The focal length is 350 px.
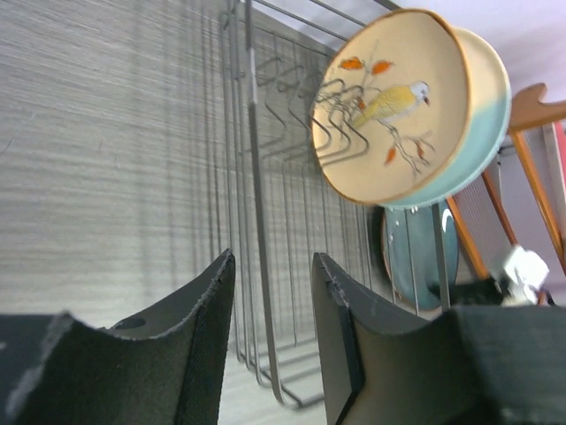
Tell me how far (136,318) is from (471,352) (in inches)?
2.69

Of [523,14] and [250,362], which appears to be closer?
[250,362]

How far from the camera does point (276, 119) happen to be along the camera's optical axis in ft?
1.393

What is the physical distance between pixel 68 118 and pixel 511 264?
1.542 ft

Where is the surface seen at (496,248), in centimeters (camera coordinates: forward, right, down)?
(73.0, 45.1, 7.2)

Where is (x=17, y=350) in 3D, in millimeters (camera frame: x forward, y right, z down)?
(32, -24, 12)

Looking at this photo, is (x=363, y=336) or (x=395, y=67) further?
(x=395, y=67)

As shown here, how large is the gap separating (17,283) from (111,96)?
0.173 m

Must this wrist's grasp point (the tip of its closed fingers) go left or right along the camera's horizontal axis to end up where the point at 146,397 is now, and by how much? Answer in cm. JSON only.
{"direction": "left", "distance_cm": 1.9}

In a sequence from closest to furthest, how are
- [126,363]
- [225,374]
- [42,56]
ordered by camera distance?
[126,363] < [42,56] < [225,374]

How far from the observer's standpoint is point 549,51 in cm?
52.6

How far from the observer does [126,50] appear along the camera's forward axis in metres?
0.325

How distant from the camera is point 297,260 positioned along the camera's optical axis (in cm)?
41.9

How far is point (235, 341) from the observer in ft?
1.171

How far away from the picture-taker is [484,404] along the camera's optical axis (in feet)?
0.110

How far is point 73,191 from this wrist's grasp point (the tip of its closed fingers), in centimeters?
22.2

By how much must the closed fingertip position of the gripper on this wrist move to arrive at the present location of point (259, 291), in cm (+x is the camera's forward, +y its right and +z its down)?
(23.2, -2.3, 6.7)

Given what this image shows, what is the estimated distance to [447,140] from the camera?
1.040 ft

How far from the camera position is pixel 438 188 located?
1.117ft

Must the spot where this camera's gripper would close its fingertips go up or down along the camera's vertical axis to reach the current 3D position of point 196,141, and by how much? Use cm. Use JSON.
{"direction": "up", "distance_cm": 9.4}

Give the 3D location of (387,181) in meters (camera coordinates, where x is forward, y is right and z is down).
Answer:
(0.366, 0.110, -0.034)

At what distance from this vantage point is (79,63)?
0.980ft

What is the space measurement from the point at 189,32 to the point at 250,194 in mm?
184

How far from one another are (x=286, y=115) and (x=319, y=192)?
0.348 feet

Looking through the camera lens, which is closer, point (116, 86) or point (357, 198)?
point (116, 86)

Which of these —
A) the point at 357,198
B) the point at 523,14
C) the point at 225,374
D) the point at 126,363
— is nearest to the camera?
the point at 126,363

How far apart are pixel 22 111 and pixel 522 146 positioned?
1.911ft
